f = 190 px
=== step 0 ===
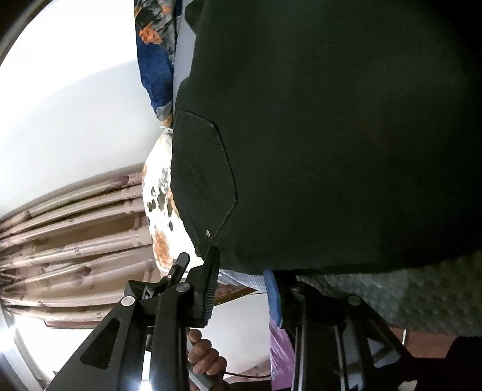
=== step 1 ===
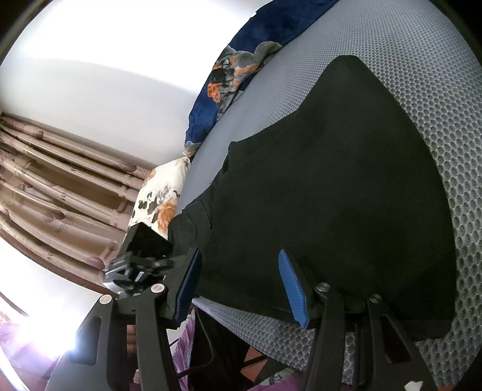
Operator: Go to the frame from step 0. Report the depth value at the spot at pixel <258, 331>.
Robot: In camera coordinates, the spot at pixel <258, 331> has a depth of 1120 mm.
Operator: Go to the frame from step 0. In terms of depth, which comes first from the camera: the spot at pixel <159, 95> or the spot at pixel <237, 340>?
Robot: Measured from the camera, the closer of the spot at pixel <159, 95> and the spot at pixel <237, 340> is the spot at pixel <159, 95>.
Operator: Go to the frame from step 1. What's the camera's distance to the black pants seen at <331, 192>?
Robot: As far as I can tell, the black pants seen at <331, 192> are 114 mm from the camera.
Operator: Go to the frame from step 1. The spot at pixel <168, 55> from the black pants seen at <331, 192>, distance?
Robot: Between the spot at pixel <168, 55> and the black pants seen at <331, 192>, the distance is 696 mm.
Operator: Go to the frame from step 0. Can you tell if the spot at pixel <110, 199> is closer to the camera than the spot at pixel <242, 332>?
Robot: yep
